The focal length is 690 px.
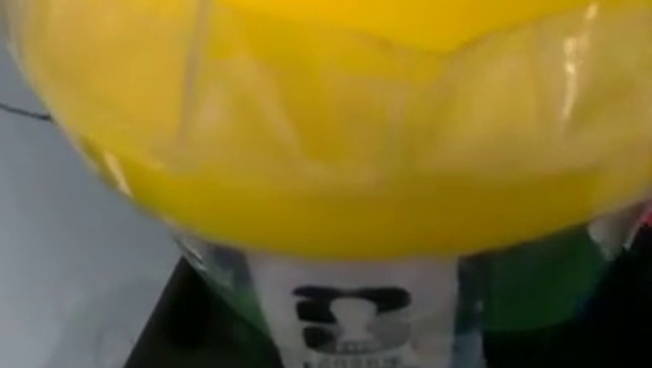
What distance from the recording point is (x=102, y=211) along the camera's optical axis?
1334 mm

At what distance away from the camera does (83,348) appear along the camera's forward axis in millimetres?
1227

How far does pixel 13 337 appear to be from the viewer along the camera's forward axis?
1249 millimetres

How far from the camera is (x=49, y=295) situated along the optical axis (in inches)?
50.26

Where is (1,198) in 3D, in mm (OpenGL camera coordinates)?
(-638, -29, -1371)

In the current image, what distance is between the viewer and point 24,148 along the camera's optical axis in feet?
4.639

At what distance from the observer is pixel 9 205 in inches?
53.72

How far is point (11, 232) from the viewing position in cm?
134.0

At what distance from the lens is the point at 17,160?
1.404 m

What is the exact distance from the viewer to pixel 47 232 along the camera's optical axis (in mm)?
1332

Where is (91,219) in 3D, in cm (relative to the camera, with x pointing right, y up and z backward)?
(-44.7, -6.8, -133.1)
